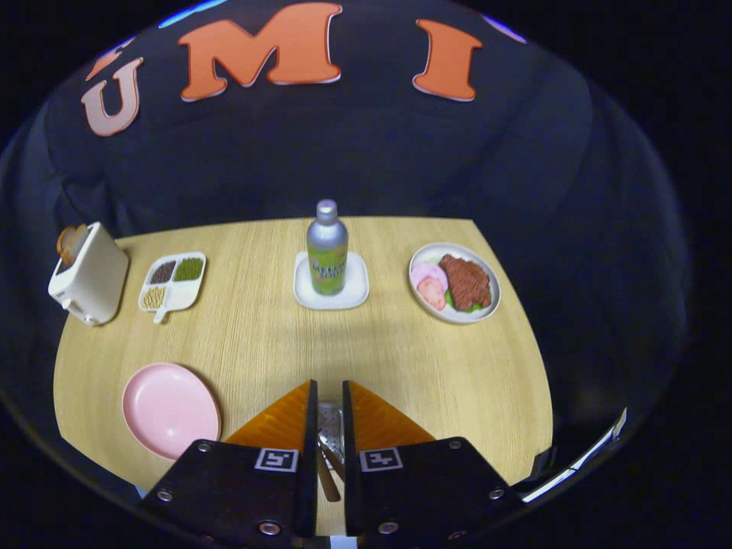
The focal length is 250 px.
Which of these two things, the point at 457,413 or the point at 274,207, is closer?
the point at 457,413

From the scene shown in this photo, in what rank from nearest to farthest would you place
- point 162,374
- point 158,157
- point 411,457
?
point 411,457 < point 162,374 < point 158,157

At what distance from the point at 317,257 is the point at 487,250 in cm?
42.3

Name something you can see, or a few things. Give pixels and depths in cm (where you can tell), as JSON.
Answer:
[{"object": "wooden tabletop", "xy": [264, 335], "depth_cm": 37.5}, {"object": "bottle", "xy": [327, 248], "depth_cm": 33.4}, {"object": "wire cutlery holder", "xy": [329, 422]}, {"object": "empty pink plate", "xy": [171, 409], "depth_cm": 25.1}]

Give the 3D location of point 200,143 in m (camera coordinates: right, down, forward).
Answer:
(-0.385, -0.381, 0.432)

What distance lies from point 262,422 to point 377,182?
613 mm

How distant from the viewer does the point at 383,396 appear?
1.085 feet

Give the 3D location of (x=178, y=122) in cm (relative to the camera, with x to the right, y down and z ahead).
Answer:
(-43.0, -44.2, 36.0)

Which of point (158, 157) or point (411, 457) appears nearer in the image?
point (411, 457)

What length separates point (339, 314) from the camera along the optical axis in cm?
41.5

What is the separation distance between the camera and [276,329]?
1.266ft

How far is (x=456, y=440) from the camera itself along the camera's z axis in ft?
0.223

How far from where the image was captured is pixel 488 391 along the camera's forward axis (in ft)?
1.117

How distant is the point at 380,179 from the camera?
581mm

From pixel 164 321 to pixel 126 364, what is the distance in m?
0.142

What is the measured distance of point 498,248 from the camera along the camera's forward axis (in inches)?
25.08

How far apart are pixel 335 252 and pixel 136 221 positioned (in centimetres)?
80.2

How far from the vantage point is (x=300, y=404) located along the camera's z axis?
105mm
